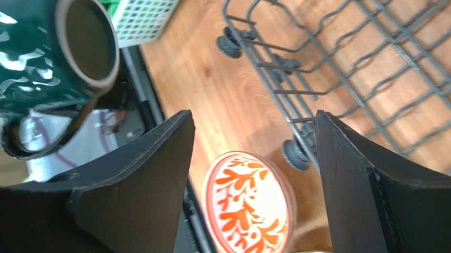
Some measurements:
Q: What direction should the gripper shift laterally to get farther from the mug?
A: right
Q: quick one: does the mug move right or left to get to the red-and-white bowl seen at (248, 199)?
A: right
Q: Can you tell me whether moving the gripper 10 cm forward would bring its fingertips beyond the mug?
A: Yes.
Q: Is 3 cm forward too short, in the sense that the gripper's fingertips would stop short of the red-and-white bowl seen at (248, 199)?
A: Yes.
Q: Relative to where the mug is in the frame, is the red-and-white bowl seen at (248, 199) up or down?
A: down
